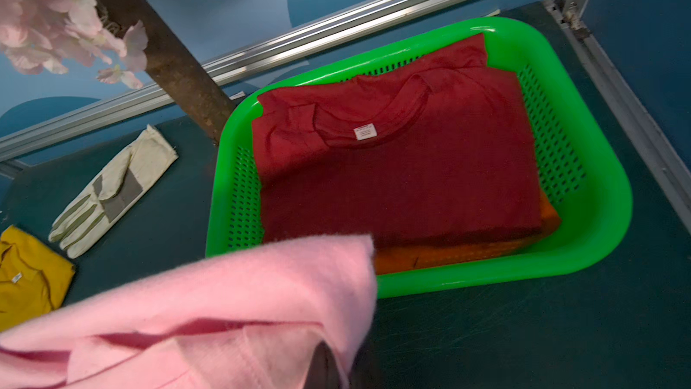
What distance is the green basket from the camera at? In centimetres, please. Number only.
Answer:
24
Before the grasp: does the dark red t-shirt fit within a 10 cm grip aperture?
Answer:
nope
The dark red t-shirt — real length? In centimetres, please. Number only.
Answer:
31
